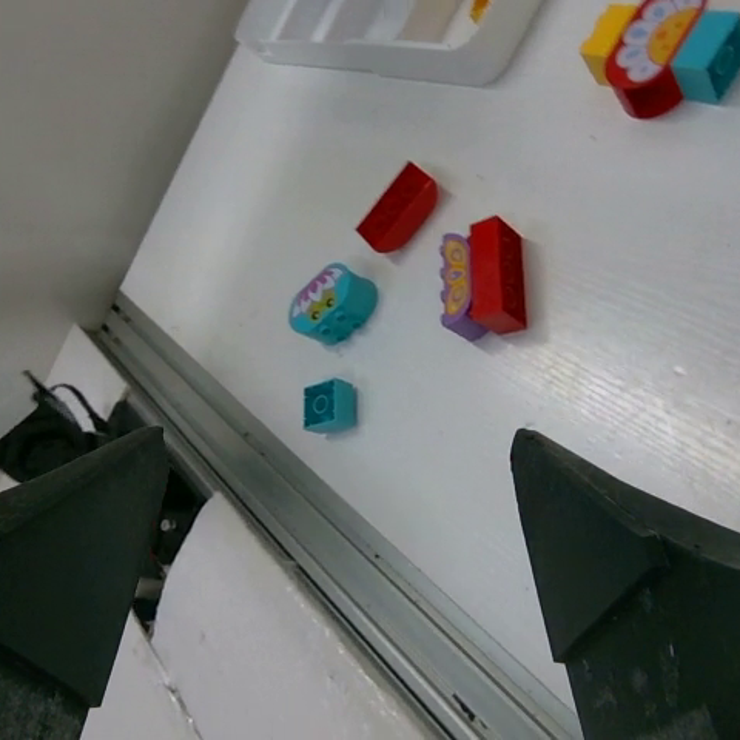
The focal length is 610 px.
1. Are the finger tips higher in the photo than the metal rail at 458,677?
yes
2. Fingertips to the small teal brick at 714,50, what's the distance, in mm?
294 millimeters
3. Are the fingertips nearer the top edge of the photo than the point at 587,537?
yes
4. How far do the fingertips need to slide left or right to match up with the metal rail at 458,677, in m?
right 0.06 meters
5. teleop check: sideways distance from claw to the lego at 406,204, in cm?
right 4 centimeters
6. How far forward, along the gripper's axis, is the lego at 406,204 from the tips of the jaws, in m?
0.28 meters
